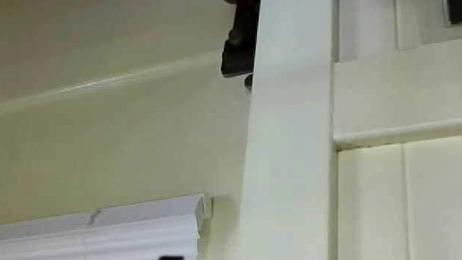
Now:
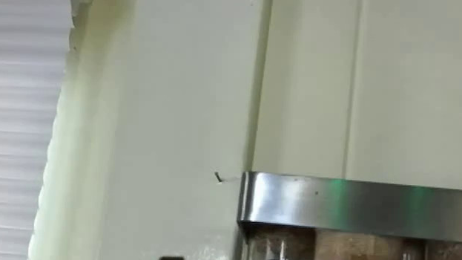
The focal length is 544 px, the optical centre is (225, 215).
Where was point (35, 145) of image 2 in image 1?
out of view
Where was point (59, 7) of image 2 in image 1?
[188, 225]
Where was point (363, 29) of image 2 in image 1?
[411, 211]
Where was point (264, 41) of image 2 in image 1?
[335, 231]
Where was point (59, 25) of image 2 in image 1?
[189, 238]
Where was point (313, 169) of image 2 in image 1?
out of view
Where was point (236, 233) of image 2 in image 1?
out of view
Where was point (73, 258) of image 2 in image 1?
out of view
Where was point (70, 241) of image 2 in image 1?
out of view
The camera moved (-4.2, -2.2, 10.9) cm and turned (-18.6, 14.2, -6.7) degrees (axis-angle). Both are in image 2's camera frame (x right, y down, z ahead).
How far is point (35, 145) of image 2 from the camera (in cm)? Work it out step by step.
Match in image 1: out of view, so can't triangulate
Estimated depth ≈ 47.0 cm
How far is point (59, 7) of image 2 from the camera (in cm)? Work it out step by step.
Match in image 1: (188, 225)
Lens distortion: small
Without the rotation = (188, 225) rotated by (18.6, -14.2, 6.7) degrees = (51, 25)
Shift in y = 25 − 7 = 18 px
Pixels from centre = 25 − 215 = -190 px
Depth = (focal length × move down − pixels from centre × move ahead) ÷ shift = (544 × (-2.2) − (-190) × 10.9) ÷ 18 = (-1196.8 − (-2071)) ÷ 18 = 874.2 ÷ 18 = 48.6 cm
